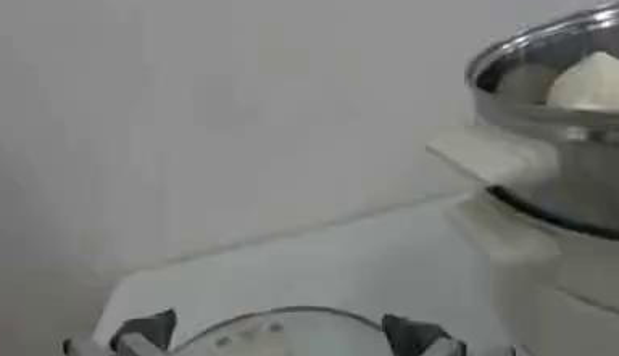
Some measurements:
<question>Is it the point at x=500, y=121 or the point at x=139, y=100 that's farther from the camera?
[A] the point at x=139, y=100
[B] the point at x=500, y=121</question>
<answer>A</answer>
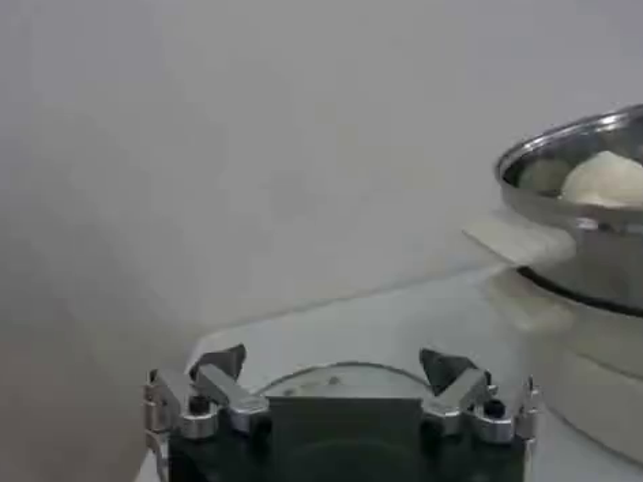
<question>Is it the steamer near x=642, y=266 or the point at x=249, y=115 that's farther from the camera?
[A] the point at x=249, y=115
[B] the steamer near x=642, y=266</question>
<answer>A</answer>
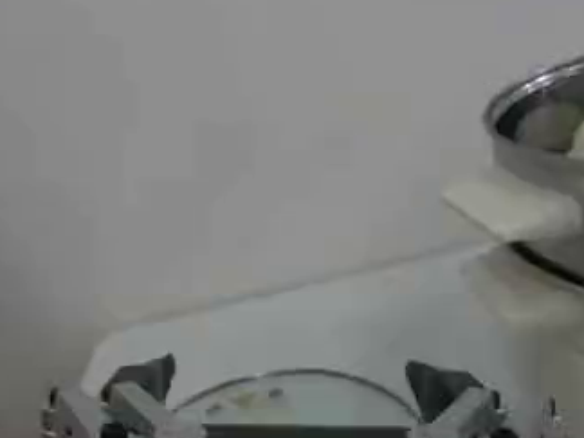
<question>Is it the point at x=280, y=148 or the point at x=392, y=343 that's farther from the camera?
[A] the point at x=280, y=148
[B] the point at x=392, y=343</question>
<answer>A</answer>
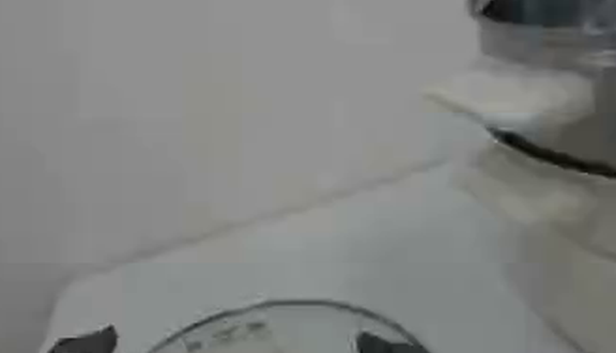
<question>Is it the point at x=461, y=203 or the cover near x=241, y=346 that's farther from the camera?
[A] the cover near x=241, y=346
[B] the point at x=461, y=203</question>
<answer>B</answer>
